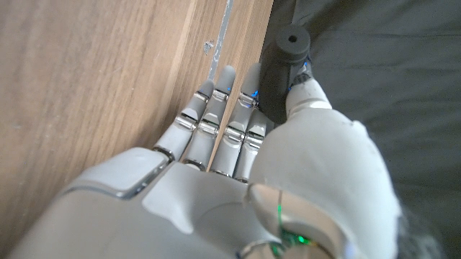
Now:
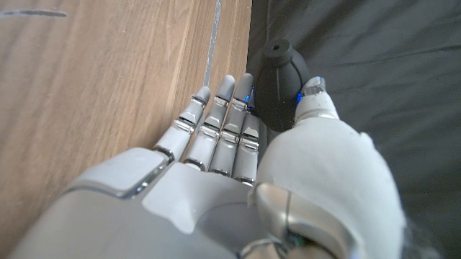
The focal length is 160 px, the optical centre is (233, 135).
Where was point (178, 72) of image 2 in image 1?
[194, 9]
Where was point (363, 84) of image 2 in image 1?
[397, 62]
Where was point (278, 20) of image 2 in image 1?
out of view
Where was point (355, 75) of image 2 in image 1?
[392, 50]
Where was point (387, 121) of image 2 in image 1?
[411, 108]
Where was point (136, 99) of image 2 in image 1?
[146, 34]
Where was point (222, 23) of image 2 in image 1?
out of view
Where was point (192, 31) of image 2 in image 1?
out of view
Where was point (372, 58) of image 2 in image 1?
[419, 32]
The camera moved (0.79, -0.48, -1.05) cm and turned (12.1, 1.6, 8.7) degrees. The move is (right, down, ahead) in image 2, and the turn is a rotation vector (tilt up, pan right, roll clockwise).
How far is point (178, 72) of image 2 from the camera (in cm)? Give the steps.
In image 1: (194, 9)
Lens distortion: small, but non-square pixels can throw off triangulation
Depth: about 21.6 cm
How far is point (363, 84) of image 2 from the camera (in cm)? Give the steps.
In image 1: (397, 62)
Lens distortion: small, but non-square pixels can throw off triangulation
Depth: about 48.8 cm
